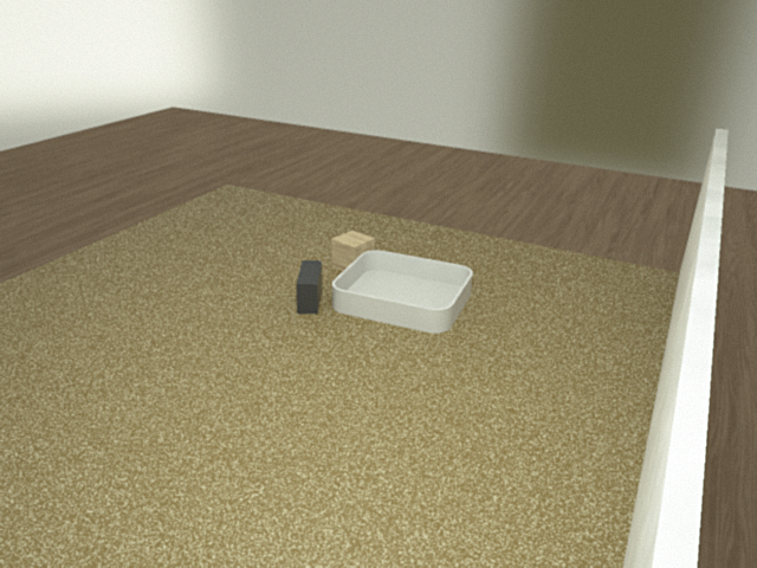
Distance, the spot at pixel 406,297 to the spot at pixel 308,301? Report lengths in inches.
7.3
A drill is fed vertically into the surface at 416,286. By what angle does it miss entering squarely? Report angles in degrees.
0
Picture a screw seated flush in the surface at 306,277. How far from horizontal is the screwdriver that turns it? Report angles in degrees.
90
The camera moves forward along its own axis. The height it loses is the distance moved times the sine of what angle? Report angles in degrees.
27
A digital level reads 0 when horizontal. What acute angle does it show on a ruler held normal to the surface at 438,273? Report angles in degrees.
0
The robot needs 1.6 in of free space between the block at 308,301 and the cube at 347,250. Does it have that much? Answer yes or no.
Yes
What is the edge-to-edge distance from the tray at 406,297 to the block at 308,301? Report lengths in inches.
0.9
